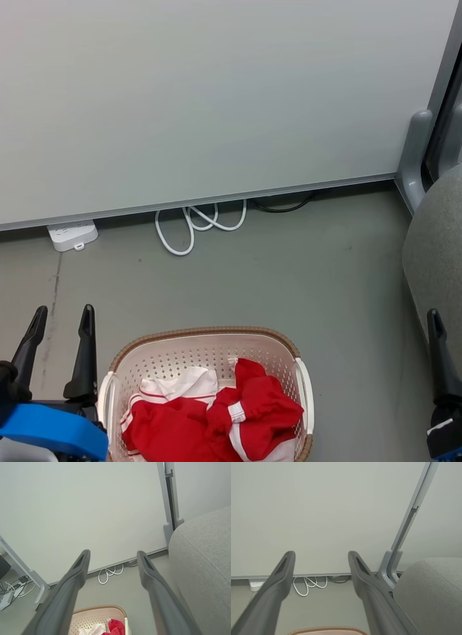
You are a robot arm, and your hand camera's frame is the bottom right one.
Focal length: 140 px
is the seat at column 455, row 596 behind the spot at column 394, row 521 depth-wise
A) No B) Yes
A)
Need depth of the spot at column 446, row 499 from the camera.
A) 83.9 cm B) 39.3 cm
A)
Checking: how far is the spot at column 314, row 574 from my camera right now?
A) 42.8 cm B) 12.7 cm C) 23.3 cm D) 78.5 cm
D)
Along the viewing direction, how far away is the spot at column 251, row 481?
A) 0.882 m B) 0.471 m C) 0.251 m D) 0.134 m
B)
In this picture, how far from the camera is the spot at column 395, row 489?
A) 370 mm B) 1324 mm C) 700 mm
C)
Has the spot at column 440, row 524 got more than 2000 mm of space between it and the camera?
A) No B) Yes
A)
